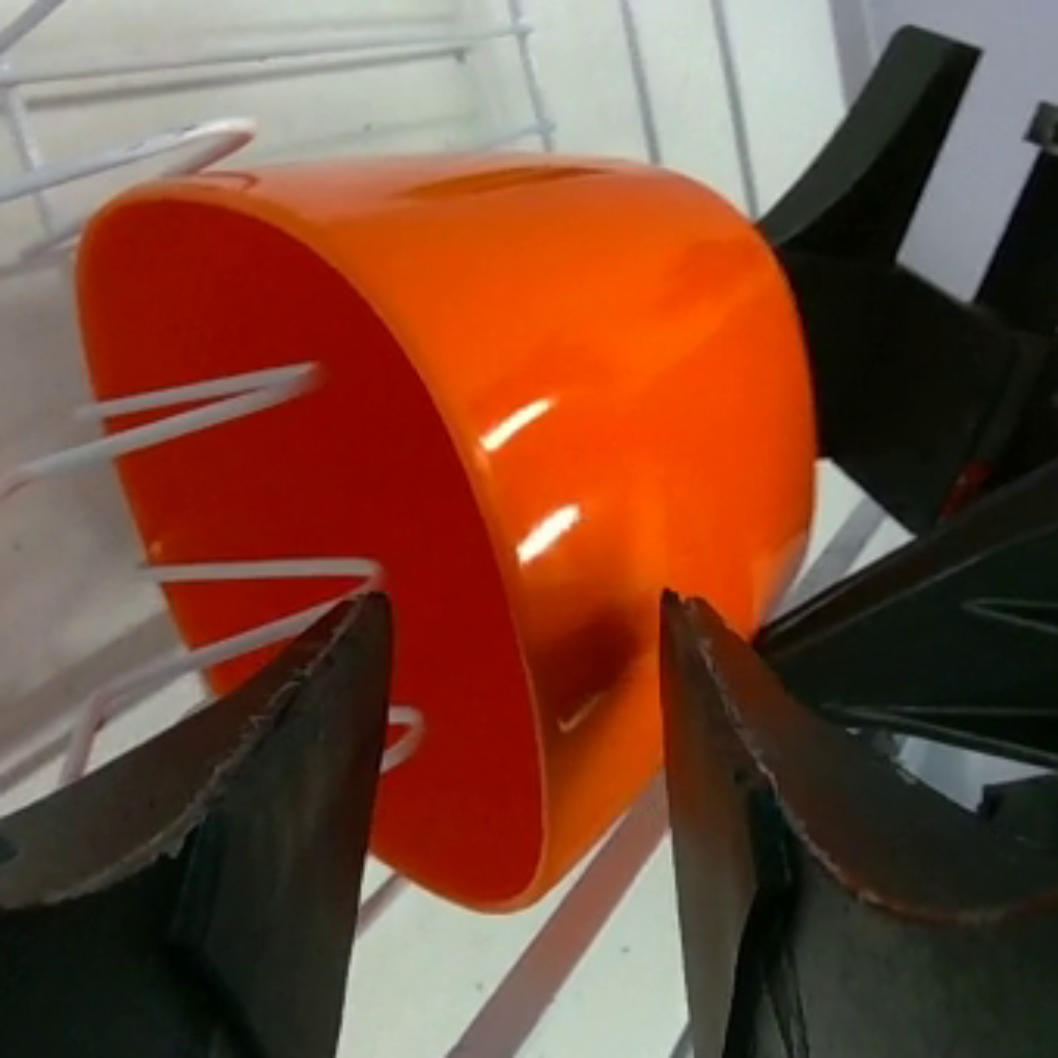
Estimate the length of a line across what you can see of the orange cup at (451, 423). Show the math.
Physical size ~ 10.7 cm
Endpoints: (427, 161), (497, 907)
Size in the image = sqrt((497 - 427)**2 + (907 - 161)**2) = 749 px
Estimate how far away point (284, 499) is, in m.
0.224
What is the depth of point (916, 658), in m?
0.191
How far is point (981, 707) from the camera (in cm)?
20.0
